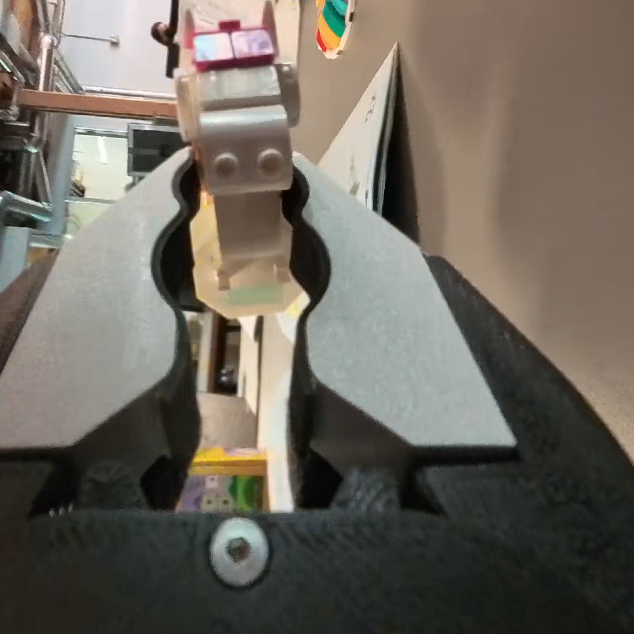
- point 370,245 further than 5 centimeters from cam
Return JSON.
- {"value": true}
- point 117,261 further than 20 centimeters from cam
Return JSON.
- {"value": false}
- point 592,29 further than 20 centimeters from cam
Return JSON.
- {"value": false}
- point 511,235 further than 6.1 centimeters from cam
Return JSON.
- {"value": true}
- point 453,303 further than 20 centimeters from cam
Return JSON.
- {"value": false}
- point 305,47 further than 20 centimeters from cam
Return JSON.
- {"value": true}
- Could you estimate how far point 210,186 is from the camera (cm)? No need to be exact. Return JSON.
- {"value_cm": 9}
